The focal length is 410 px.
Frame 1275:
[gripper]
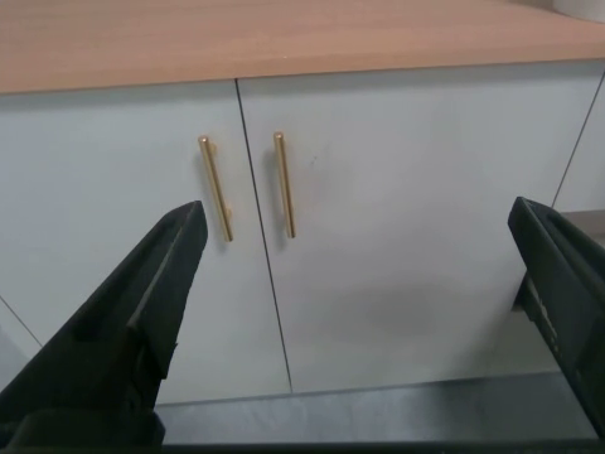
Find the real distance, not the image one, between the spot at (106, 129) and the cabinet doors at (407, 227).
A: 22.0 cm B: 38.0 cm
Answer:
B
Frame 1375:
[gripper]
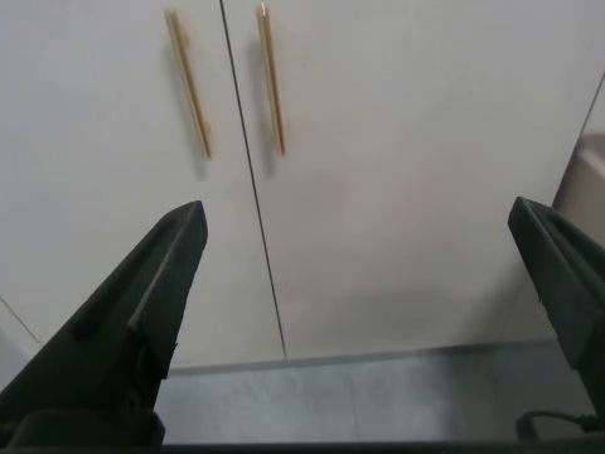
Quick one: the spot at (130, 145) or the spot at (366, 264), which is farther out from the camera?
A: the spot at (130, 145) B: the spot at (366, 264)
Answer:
B
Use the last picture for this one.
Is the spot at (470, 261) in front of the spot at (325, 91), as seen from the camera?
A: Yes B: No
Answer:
B
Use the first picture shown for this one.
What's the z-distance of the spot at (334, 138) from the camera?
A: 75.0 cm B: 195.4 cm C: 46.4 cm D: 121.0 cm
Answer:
C
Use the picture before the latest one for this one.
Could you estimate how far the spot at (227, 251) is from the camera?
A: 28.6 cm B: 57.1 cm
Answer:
B
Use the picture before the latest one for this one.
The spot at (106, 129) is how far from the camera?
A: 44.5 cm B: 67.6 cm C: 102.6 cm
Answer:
A
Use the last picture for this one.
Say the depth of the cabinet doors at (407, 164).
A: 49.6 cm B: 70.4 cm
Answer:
A
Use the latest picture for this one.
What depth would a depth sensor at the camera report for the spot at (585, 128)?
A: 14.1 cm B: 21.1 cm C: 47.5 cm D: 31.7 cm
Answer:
C
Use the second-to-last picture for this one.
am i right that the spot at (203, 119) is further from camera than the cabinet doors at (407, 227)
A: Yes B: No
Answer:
B
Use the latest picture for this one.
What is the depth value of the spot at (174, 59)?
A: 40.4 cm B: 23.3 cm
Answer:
A
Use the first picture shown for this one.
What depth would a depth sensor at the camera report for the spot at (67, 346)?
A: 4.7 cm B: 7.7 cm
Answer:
B
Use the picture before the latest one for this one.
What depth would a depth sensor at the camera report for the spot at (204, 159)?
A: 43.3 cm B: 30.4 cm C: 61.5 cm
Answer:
A
